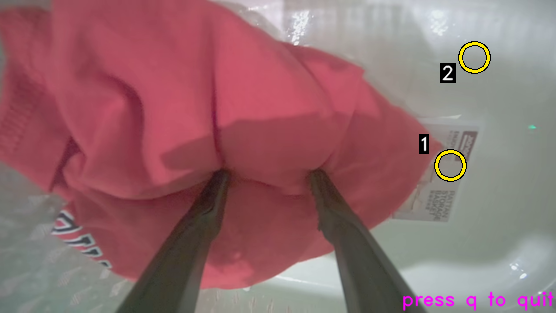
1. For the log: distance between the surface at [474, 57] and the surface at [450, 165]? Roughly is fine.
Roughly 2 in
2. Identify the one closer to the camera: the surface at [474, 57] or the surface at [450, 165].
The surface at [474, 57]
